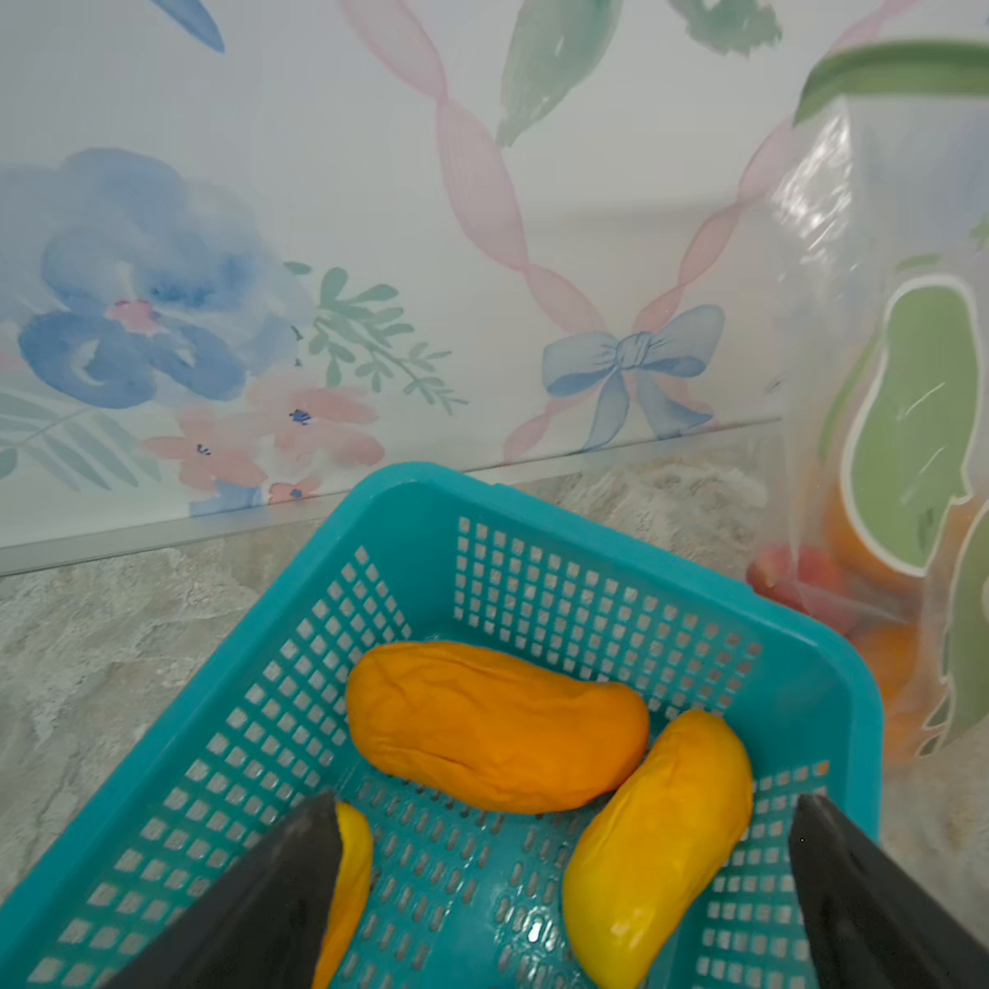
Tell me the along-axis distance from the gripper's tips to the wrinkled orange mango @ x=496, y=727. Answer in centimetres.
12.6 cm
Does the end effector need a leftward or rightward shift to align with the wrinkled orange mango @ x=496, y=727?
left
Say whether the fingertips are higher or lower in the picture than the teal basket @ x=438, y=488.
lower
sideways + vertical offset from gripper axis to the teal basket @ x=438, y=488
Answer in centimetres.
6.7 cm left, 3.5 cm down
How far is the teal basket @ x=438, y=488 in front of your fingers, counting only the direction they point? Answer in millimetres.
197 mm
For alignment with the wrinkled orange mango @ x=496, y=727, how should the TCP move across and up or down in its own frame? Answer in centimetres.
3.3 cm left, 11.8 cm down
